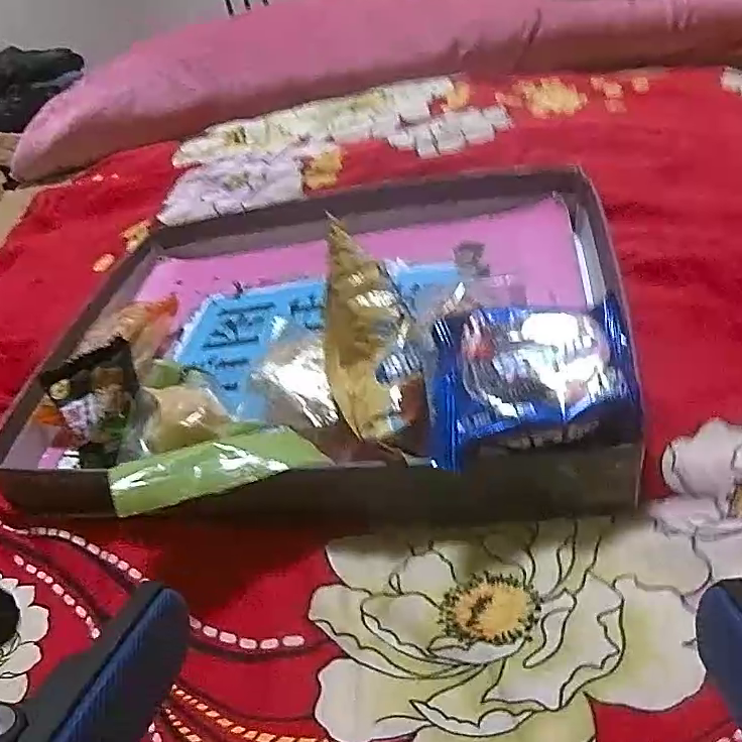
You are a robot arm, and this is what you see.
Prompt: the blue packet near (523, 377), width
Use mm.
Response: Somewhere near 68 mm.

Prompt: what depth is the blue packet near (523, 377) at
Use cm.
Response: It's about 19.8 cm away.

